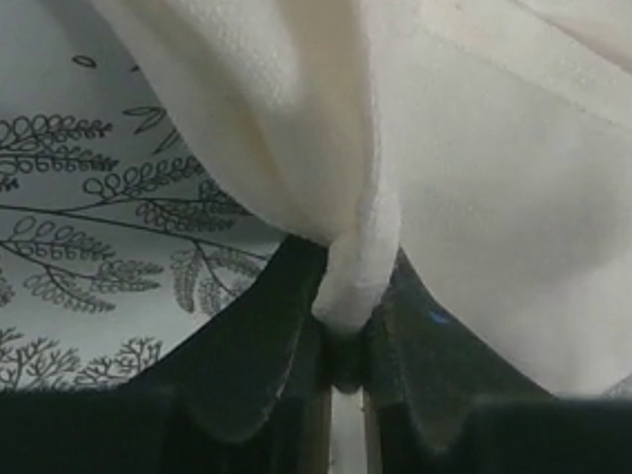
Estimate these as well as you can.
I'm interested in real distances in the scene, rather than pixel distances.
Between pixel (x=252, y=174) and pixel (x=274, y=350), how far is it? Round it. Around 4 cm.
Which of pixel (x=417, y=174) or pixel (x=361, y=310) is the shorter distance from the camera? Pixel (x=361, y=310), I think.
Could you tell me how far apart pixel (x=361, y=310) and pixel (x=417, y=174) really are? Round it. My estimate is 3 cm.
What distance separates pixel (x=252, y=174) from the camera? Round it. It's about 12 cm away.
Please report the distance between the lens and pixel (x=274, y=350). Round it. Somewhere near 9 cm.
